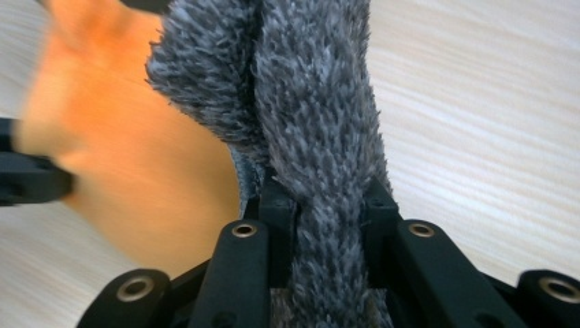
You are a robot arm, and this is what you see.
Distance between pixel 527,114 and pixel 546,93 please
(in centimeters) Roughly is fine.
3
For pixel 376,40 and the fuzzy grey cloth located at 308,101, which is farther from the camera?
pixel 376,40
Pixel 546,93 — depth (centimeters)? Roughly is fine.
24
